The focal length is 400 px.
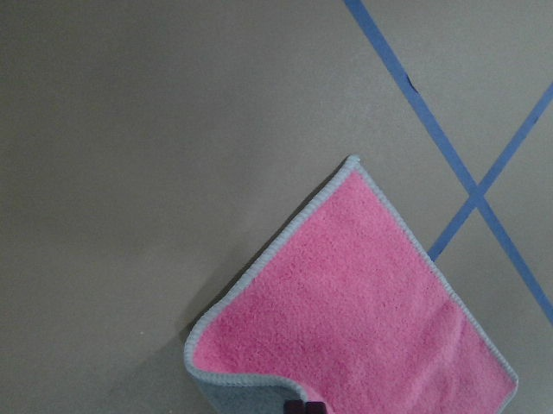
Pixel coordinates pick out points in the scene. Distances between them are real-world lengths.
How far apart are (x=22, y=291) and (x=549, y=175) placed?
367 mm

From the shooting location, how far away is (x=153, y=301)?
20.2 centimetres

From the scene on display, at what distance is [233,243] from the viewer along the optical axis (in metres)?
0.216

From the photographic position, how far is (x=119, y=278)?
7.65 inches

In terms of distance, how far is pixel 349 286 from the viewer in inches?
9.74

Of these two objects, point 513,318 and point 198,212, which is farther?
point 513,318

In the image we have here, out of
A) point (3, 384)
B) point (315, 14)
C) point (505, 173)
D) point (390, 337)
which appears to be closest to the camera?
point (3, 384)

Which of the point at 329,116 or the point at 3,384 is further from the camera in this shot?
the point at 329,116

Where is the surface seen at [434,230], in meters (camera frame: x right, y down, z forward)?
(0.108, 0.015, 0.275)

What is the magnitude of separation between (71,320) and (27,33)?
129 millimetres

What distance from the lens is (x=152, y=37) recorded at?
190 mm

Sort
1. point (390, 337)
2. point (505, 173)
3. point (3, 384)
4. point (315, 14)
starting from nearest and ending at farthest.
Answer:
point (3, 384), point (315, 14), point (390, 337), point (505, 173)

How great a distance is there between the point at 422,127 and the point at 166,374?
8.40 inches

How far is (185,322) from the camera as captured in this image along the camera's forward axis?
20.9 centimetres

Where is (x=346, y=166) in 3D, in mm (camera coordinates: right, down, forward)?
(42, -26, 240)

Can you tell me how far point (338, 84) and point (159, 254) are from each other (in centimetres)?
13.8

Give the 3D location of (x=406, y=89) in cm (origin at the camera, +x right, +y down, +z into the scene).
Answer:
(8.2, -7.6, 25.4)

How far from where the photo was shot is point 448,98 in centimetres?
26.9

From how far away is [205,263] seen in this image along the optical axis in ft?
0.692

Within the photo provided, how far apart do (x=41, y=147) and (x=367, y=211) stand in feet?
0.582

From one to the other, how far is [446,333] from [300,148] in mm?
175

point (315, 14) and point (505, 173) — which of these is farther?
point (505, 173)

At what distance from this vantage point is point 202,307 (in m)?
0.212
